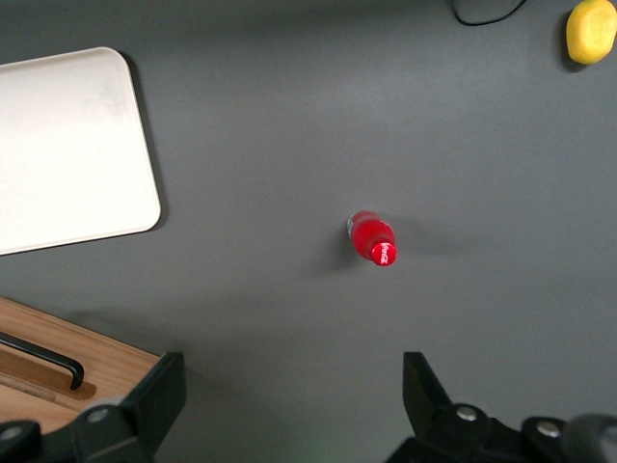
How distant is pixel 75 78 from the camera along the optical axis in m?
0.541

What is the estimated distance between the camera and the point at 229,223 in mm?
578

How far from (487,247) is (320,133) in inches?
12.43

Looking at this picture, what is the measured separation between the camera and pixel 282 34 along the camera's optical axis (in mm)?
532

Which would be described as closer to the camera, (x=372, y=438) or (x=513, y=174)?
(x=513, y=174)

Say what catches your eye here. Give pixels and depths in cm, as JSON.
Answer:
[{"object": "cabinet", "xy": [105, 361], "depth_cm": 55.5}]

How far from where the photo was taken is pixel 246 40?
1.751 feet

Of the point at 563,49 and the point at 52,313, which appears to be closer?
the point at 563,49

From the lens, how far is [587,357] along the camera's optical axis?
2.022 ft

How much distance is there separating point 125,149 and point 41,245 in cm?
20.9

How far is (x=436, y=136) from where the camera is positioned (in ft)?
1.823

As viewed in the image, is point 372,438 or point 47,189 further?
point 372,438

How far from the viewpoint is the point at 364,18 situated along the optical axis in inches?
20.80

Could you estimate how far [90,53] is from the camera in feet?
1.757

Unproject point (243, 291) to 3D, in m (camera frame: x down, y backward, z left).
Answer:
(0.096, -0.597, 0.111)

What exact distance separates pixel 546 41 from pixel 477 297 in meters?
0.393

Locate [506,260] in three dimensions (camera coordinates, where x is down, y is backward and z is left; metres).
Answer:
(0.046, -0.587, -0.308)

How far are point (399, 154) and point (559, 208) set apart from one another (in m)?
0.267
